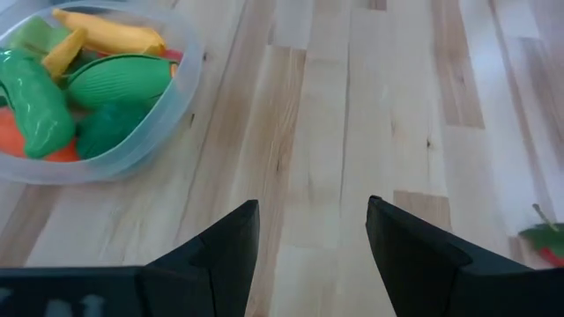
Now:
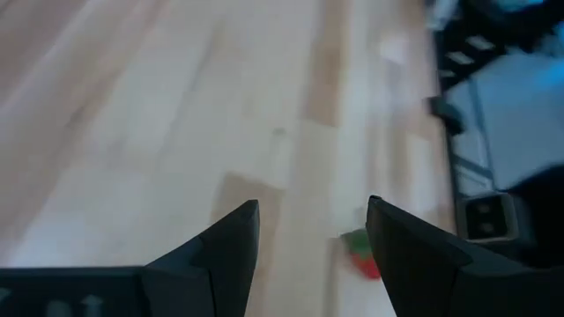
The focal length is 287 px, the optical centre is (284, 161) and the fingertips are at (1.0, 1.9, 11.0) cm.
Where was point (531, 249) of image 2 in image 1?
out of view
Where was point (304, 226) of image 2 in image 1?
[477, 229]
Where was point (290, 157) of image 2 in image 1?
[444, 165]
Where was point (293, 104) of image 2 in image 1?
[432, 115]
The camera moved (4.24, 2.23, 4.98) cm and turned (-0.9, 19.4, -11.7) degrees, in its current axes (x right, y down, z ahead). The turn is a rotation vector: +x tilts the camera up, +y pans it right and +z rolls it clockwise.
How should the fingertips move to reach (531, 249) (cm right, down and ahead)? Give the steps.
Match in image 1: out of view, so can't triangulate
Estimated depth ≈ 23.7 cm
Right of the camera ≈ 20.7 cm
Down from the camera ≈ 7.4 cm
From the fingertips = (right, down, depth) - fingertips = (20.7, 7.4, 23.7) - (1.0, 1.9, 11.0) = (19.7, 5.5, 12.7) cm
Between the fingers? no
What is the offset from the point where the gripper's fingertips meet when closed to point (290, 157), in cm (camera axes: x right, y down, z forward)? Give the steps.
Match in image 1: (444, 165)
Lens distortion: small
Without the rotation = (444, 165) rotated by (0.9, -19.4, 11.7) degrees = (331, 180)
Parallax in x = 331 - 290 = 41 px
Pixels from centre = 331 - 284 = 47 px
Depth = (focal length · move right - pixels from centre · move ahead) / parallax = (287 · 4.24 - 47 · 4.98) / 41 = (1216.88 - 234.06) / 41 = 982.82 / 41 = 24.0 cm
Right of the camera = (x - centre x) · depth / focal length = (290 - 284) · 24.0 / 287 = 0.5 cm
Down from the camera = (y - centre y) · depth / focal length = (157 - 161) · 24.0 / 287 = -0.3 cm
From the fingertips = (right, down, depth) - fingertips = (0.5, -0.3, 24.0) - (1.0, 1.9, 11.0) = (-0.5, -2.2, 13.0) cm
Between the fingers? no
